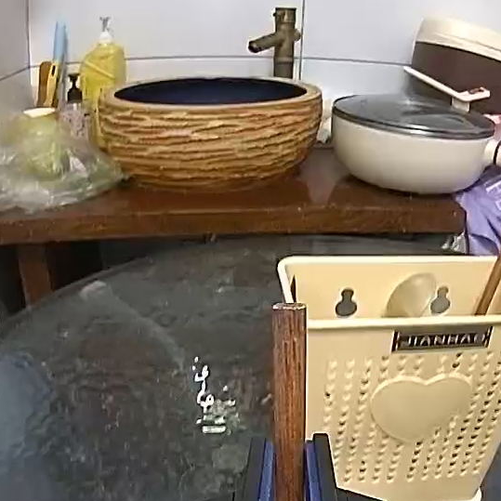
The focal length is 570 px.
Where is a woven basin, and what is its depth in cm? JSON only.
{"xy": [182, 134], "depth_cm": 79.3}
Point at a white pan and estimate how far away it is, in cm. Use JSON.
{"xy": [399, 142], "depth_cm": 83.8}
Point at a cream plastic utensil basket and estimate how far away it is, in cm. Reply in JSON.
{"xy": [415, 399], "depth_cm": 29.5}
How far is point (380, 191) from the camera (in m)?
0.927
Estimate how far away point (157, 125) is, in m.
0.790
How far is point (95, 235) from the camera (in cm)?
80.8
